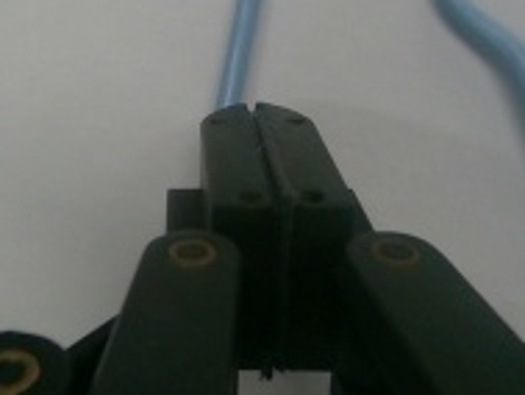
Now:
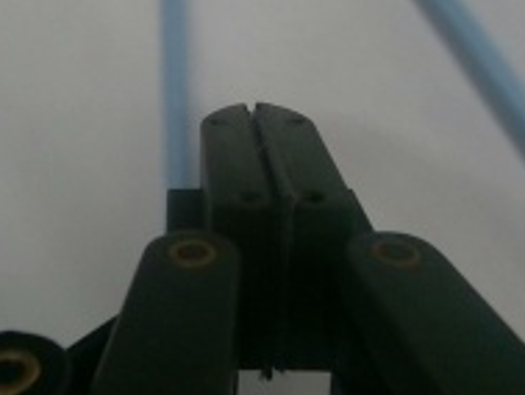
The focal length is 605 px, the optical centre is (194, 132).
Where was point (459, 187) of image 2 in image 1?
out of view
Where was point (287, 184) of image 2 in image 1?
on the gripper
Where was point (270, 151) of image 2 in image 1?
on the gripper
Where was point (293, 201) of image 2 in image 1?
on the gripper
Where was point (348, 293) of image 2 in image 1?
on the gripper
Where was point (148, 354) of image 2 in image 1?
on the gripper
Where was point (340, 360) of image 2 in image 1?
on the gripper
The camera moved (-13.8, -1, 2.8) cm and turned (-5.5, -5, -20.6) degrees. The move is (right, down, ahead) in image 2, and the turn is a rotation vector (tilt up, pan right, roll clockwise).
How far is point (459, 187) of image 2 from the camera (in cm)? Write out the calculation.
Same point in image 1: out of view, so can't triangulate
Estimated depth: about 10.9 cm
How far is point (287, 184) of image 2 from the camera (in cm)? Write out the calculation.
Same point in image 1: it moves with the camera, so can't triangulate
Estimated depth: about 7.6 cm
